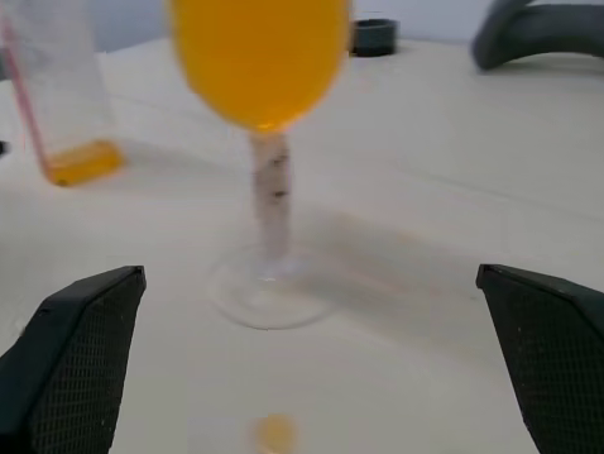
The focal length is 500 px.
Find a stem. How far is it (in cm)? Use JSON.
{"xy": [272, 156], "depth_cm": 20.9}
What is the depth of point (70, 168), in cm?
36.5
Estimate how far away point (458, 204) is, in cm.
30.0
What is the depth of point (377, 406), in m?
0.183
